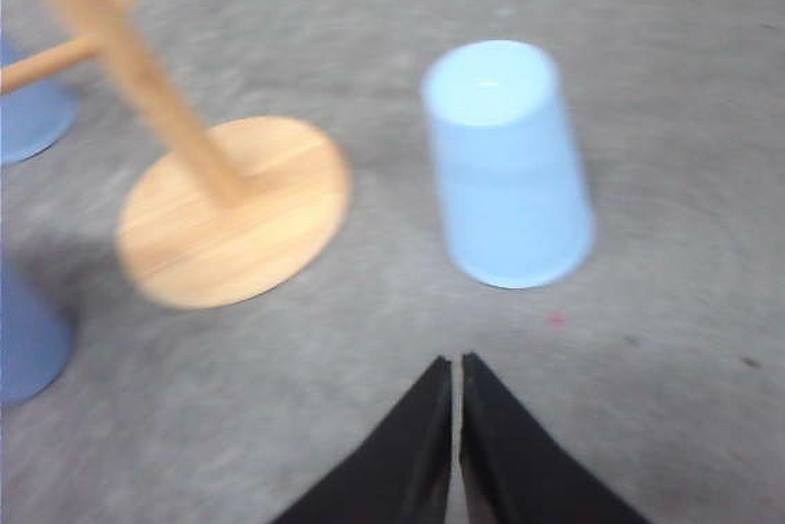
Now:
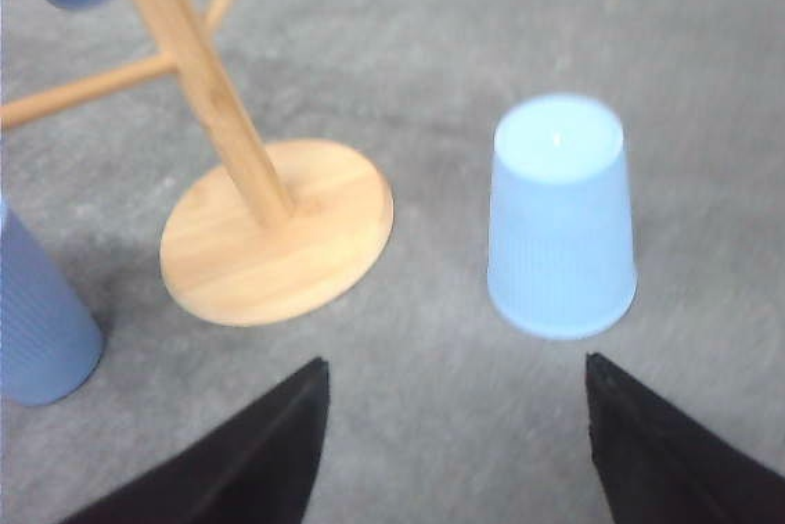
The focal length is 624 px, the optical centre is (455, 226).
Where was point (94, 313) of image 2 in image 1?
[60, 311]
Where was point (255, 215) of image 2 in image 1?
[208, 198]
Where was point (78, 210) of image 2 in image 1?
[33, 211]
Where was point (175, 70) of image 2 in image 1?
[97, 54]
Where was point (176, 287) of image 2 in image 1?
[137, 276]
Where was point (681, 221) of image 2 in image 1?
[631, 159]
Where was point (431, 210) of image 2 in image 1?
[386, 174]
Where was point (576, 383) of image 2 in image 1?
[539, 329]
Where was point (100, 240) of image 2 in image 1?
[58, 238]
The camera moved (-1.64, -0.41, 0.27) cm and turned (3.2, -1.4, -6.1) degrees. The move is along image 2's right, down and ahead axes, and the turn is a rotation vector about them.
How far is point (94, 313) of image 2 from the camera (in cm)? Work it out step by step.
Same point in image 1: (60, 311)
Lens distortion: small
Corrected for the turn = (60, 311) rotated by (-3.2, 1.4, 6.1) degrees = (70, 304)
Parallax in x = 70 - 94 = -24 px
Pixels from centre = 70 - 455 = -385 px
Depth = (focal length × move right - pixels from centre × move ahead) / parallax = (624 × (-1.64) - (-385) × 0.27) / (-24) = (-1023.36 - (-103.95)) / (-24) = -919.41 / (-24) = 38.3 cm
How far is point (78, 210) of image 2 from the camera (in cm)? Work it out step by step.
Same point in image 1: (33, 211)
Lens distortion: small
Corrected for the turn = (33, 211) rotated by (-3.2, 1.4, 6.1) degrees = (58, 203)
Parallax in x = 58 - 78 = -20 px
Pixels from centre = 58 - 455 = -397 px
Depth = (focal length × move right - pixels from centre × move ahead) / parallax = (624 × (-1.64) - (-397) × 0.27) / (-20) = (-1023.36 - (-107.19)) / (-20) = -916.17 / (-20) = 45.8 cm
